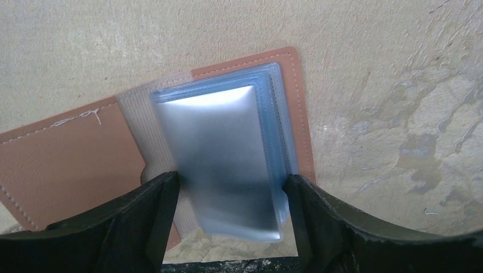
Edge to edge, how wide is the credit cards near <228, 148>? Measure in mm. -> 72 millimetres
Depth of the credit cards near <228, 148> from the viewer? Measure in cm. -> 13.5 centimetres
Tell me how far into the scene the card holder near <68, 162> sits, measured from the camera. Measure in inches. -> 5.7 inches
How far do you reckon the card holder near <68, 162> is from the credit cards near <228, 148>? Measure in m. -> 0.097 metres
